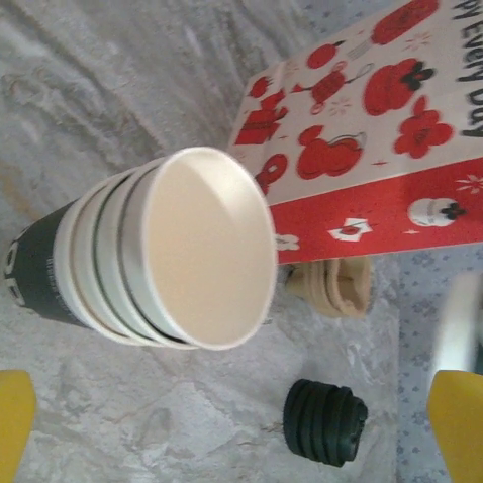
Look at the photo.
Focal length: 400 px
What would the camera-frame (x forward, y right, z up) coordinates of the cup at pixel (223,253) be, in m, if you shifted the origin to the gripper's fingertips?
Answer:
(0.107, -0.002, 0.030)
